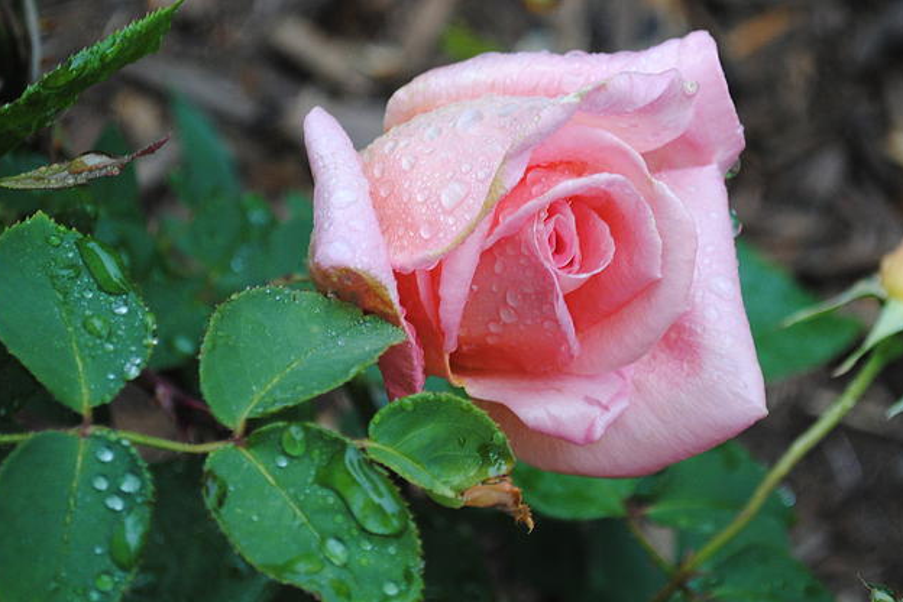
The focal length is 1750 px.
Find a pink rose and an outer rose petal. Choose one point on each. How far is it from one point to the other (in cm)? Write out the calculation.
Pink rose: at (556, 249), depth ≈ 26.5 cm
Outer rose petal: at (614, 100), depth ≈ 25.2 cm
Difference across the image ≈ 2.3 cm
Depth difference = 26.5 − 25.2 = 1.3 cm
Distance = √(difference across the image² + depth difference²) = √(2.3² + 1.3²) = 2.6 cm
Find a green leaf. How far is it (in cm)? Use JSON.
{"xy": [60, 88], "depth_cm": 25.4}
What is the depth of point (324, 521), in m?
0.239
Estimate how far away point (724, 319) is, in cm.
27.1
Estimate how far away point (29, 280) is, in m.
0.247
